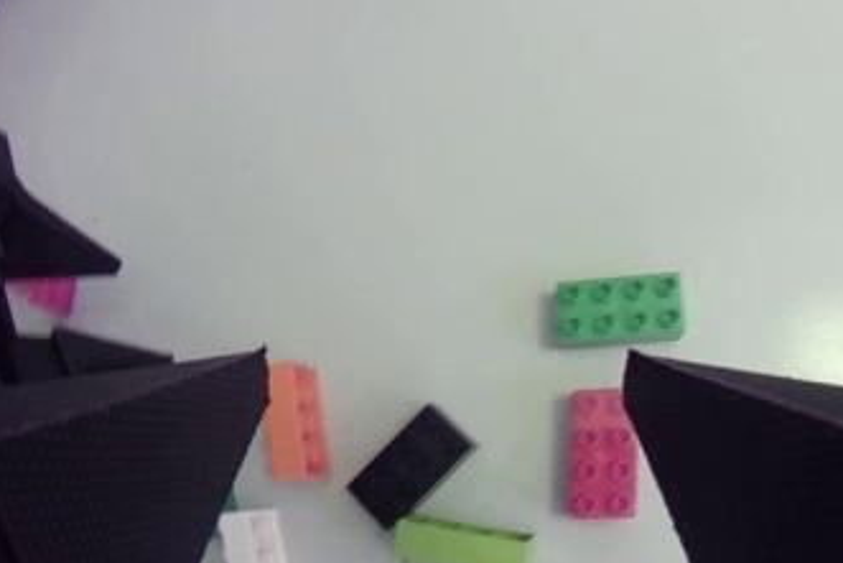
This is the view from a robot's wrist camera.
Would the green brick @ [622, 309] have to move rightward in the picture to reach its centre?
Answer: no
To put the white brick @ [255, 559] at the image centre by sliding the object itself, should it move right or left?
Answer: right
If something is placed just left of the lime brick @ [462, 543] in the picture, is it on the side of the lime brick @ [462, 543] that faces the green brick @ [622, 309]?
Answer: no
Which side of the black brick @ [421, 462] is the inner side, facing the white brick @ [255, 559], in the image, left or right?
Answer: left
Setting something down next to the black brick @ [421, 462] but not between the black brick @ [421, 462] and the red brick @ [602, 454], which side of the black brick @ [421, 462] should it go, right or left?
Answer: left
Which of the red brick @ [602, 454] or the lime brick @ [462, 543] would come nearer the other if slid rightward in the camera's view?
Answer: the lime brick
